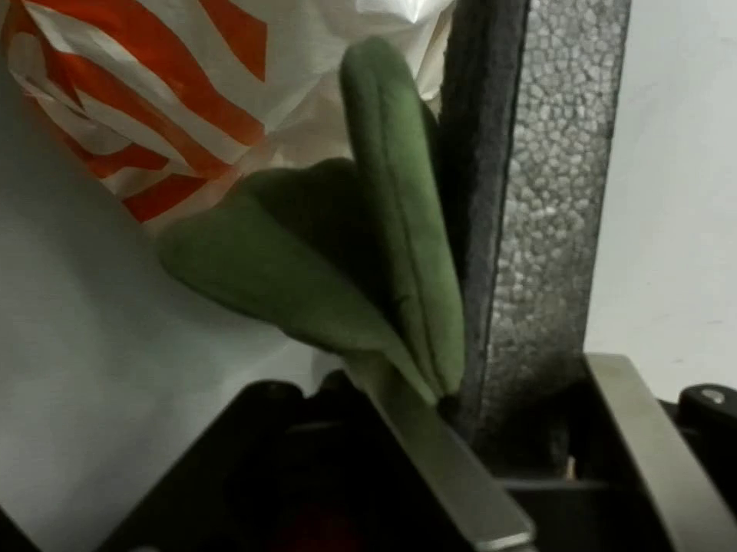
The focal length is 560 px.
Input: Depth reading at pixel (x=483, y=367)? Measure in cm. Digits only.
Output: 11.5
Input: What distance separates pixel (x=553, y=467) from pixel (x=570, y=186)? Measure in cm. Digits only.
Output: 6.1
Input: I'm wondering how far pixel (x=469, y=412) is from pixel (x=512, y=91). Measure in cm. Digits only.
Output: 6.5
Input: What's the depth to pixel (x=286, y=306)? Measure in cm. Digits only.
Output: 12.1
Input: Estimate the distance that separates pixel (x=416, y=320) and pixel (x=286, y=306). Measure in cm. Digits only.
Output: 2.8
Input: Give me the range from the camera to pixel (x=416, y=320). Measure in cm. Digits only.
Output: 11.4
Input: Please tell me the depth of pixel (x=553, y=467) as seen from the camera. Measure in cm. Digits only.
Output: 12.3
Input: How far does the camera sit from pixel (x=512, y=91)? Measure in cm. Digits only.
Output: 11.0
